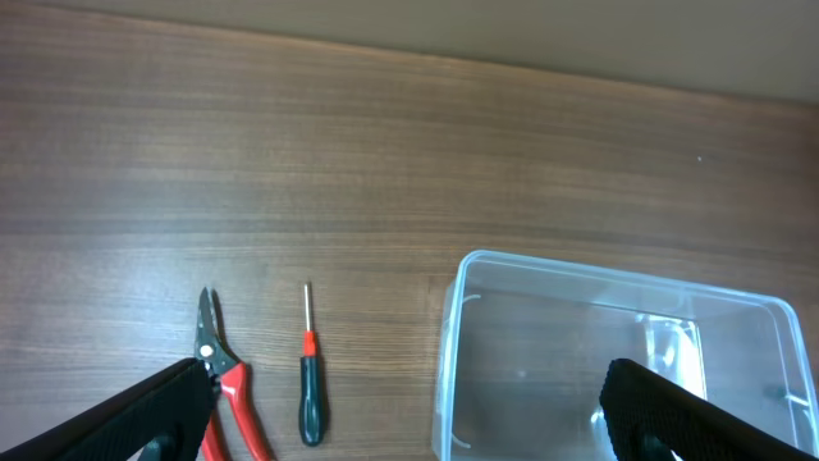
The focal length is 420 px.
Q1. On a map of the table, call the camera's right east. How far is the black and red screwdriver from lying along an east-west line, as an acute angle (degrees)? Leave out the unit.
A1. 86

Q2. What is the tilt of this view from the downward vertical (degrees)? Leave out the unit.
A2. 19

